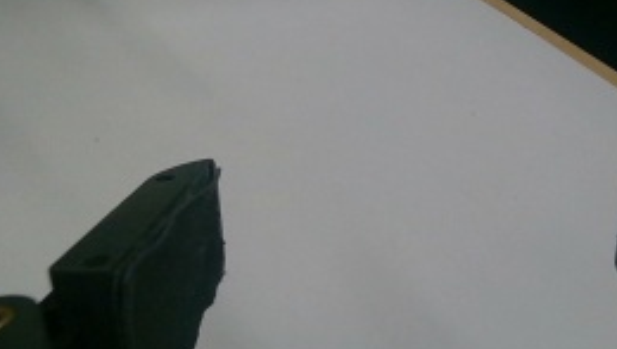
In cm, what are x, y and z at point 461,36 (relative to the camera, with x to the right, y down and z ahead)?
(12.3, -11.1, 39.9)

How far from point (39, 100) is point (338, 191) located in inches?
5.28

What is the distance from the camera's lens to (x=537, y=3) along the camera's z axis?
160.3 cm

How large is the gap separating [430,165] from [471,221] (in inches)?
1.57

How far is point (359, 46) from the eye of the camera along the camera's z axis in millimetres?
344

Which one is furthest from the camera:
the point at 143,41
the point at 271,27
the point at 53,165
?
the point at 271,27

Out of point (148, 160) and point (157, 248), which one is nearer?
point (157, 248)

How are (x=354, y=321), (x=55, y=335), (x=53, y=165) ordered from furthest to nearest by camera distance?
(x=53, y=165) → (x=354, y=321) → (x=55, y=335)

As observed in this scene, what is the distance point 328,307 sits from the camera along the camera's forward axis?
19.1 cm

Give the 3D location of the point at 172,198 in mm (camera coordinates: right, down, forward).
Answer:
(-19, 3, 77)

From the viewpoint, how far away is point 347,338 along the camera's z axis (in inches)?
7.22

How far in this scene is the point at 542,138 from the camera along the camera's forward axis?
1.036ft

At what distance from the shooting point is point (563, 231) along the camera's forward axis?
254 millimetres

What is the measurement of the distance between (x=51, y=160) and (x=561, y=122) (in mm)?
302

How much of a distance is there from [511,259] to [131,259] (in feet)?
0.668

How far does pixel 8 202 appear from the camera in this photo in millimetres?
194

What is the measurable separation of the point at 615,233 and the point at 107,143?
0.255 meters

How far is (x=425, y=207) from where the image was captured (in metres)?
0.242

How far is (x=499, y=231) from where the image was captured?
0.242m

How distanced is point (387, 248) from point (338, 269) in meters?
0.026

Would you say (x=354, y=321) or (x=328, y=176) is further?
(x=328, y=176)

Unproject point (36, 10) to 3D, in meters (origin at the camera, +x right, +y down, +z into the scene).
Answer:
(-0.139, -0.085, 0.282)

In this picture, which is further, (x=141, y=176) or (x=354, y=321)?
(x=141, y=176)
